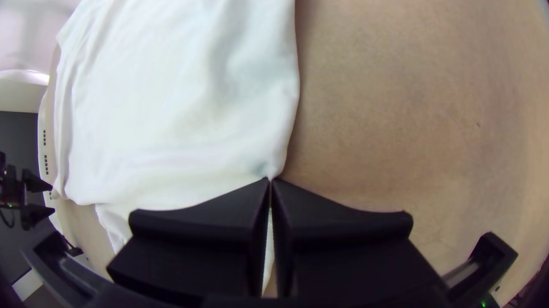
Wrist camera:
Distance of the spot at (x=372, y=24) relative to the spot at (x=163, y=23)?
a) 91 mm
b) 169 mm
b
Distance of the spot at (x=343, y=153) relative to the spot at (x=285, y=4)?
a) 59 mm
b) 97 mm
b
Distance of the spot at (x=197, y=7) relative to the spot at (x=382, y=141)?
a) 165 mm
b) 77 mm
a
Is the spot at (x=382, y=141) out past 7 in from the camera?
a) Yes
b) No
b
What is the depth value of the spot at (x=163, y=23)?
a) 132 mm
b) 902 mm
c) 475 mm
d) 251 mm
a
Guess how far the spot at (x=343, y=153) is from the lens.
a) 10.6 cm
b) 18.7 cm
a
